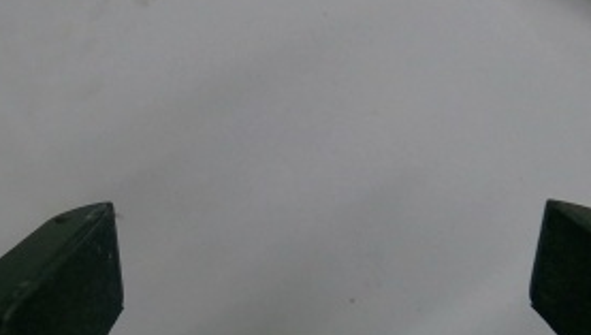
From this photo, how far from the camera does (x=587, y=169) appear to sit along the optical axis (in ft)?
0.543

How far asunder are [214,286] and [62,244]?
86mm

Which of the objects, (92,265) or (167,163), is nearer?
(92,265)

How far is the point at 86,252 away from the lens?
0.079 meters

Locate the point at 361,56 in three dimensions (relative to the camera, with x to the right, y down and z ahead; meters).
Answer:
(0.027, -0.045, 0.195)

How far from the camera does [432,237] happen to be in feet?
0.517

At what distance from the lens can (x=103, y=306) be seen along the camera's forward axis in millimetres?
85

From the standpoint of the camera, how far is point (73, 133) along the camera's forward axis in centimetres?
18.9

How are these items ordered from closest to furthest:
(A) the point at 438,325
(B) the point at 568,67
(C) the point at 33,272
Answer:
(C) the point at 33,272, (A) the point at 438,325, (B) the point at 568,67

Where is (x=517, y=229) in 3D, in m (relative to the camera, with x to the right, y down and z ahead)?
(0.074, 0.021, 0.157)

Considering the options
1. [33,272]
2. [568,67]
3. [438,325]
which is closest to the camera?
[33,272]

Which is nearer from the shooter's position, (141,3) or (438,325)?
(438,325)

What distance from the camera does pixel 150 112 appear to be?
0.626 feet

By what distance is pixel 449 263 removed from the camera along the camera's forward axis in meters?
0.153

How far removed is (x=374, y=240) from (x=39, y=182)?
132mm

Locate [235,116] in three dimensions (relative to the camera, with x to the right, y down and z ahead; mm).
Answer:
(-24, -20, 187)

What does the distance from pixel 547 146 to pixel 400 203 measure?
5.8cm

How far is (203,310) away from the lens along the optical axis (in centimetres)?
15.2

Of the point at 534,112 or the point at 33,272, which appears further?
the point at 534,112

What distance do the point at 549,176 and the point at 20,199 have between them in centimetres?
19.7

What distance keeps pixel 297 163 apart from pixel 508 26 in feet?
0.347

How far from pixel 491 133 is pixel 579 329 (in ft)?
0.334

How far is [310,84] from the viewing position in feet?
0.626
